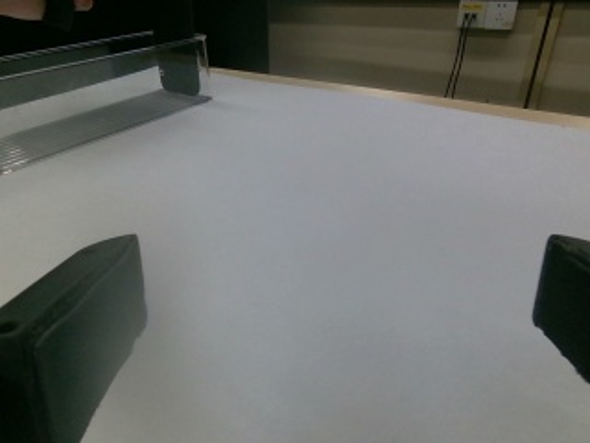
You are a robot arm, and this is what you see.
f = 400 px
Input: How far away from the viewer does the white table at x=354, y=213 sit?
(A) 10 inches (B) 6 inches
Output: (A)
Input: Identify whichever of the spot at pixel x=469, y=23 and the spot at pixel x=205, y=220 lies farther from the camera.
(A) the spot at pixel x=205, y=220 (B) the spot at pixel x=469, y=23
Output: (B)
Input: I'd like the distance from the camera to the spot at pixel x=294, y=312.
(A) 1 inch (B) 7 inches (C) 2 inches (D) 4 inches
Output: (B)
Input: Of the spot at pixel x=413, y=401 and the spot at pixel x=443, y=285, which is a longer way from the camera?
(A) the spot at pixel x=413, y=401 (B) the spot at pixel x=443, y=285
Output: (B)
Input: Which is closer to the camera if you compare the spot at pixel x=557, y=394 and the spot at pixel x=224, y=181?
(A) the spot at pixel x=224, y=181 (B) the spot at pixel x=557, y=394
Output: (B)
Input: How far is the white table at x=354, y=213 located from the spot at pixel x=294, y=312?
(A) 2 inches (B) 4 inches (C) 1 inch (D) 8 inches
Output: (B)
